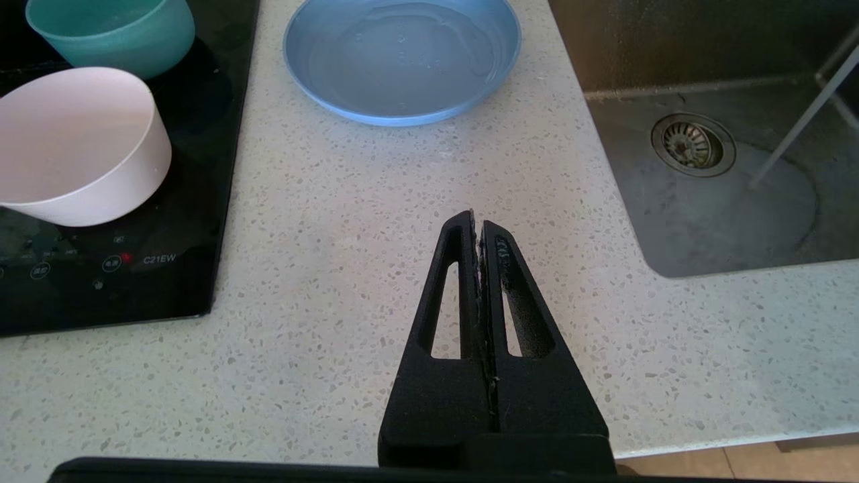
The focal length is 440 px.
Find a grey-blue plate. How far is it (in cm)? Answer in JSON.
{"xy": [398, 61], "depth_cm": 39.4}
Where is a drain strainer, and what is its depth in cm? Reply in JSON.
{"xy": [693, 143], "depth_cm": 63.2}
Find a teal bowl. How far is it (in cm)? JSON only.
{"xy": [129, 35], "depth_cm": 34.0}
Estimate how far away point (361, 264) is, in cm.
30.1
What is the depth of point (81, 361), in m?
0.274
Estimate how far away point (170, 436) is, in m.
0.253
